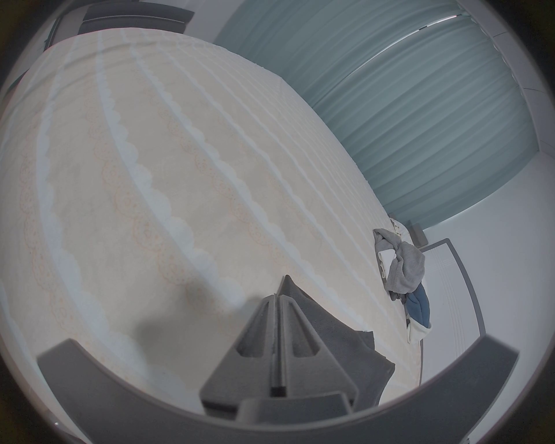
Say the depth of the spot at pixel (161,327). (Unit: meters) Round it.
0.06 m

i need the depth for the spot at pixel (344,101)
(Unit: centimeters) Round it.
101 cm

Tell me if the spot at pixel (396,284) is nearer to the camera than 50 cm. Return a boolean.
True

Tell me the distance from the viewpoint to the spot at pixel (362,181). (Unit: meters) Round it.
0.84 m

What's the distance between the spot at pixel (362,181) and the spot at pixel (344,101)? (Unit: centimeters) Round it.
82 cm

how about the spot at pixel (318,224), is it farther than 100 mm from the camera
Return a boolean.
True

